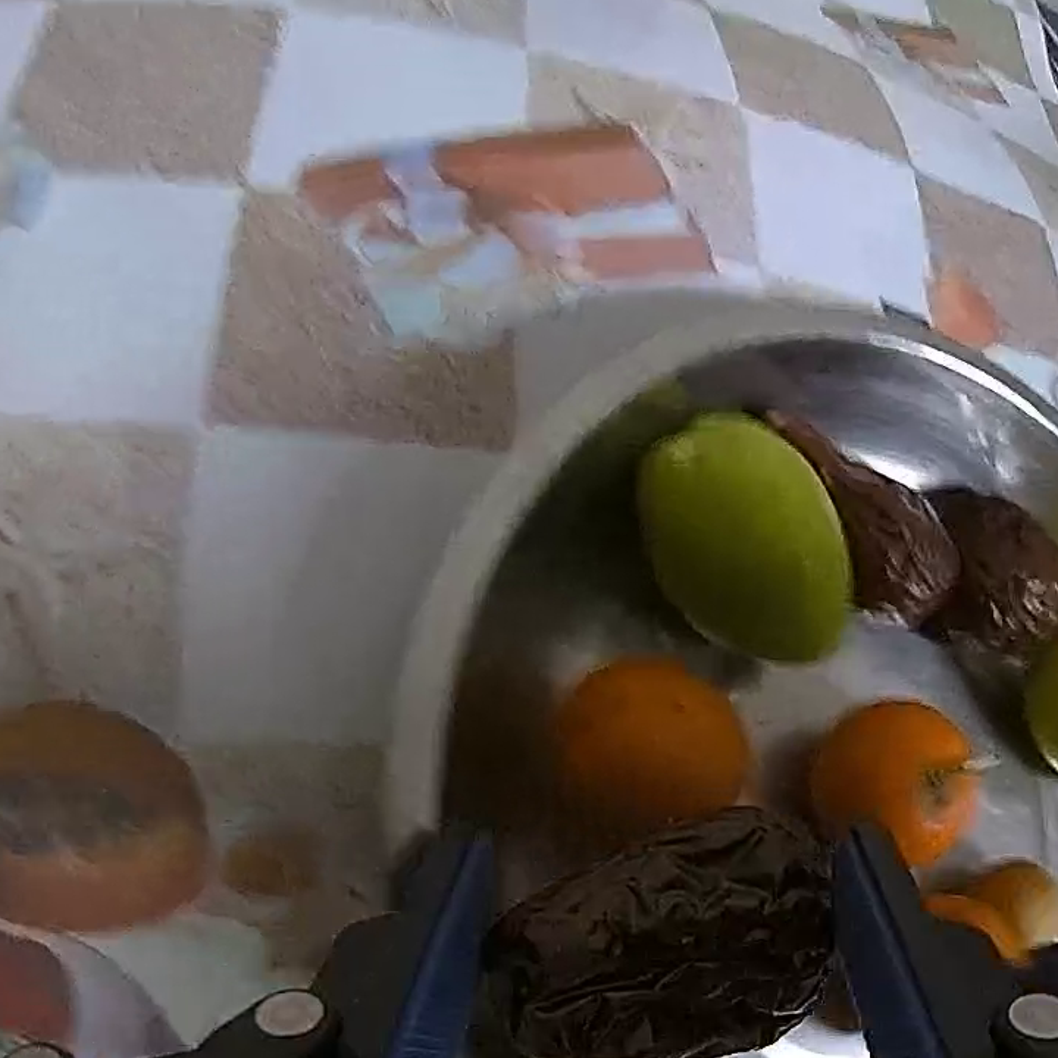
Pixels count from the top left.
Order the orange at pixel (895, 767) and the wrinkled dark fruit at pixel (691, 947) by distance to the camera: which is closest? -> The wrinkled dark fruit
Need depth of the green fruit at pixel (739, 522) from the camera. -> Around 16.7 cm
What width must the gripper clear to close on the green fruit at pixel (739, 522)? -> Around 3.7 cm
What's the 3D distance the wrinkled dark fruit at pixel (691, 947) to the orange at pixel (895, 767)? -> Around 7.0 cm
